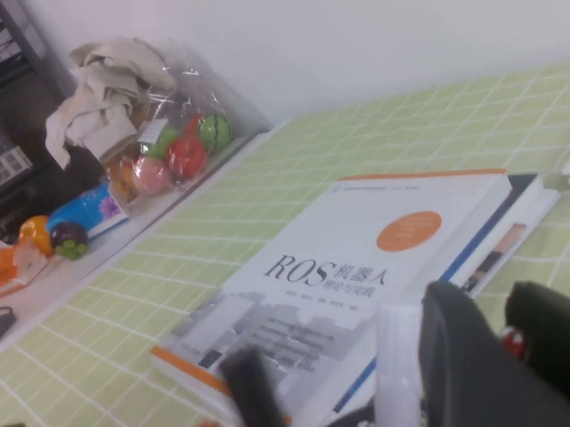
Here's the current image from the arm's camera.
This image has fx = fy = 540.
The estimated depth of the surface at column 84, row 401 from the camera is 50 cm.
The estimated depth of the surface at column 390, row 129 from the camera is 73 cm.
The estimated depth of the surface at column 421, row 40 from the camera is 78 cm.
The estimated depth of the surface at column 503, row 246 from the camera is 40 cm.
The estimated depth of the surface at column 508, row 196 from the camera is 42 cm.
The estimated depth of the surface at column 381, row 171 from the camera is 63 cm.
